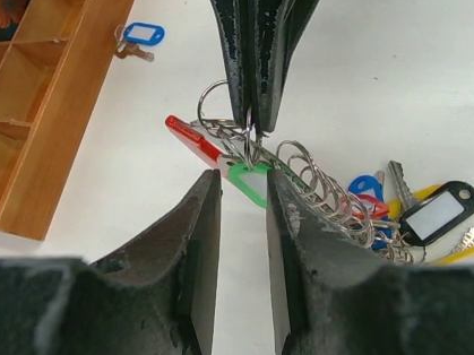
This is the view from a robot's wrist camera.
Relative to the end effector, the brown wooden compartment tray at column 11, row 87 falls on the left.
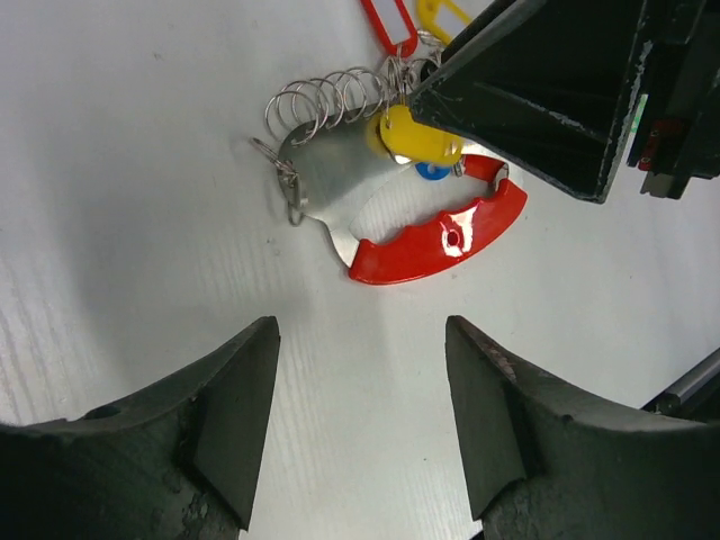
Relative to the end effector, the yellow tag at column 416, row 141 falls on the right.
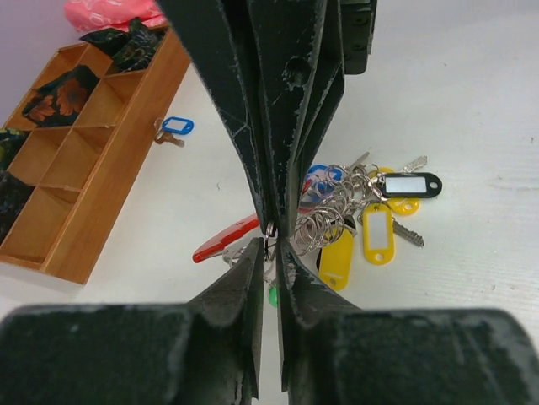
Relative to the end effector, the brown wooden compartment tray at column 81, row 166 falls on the left.
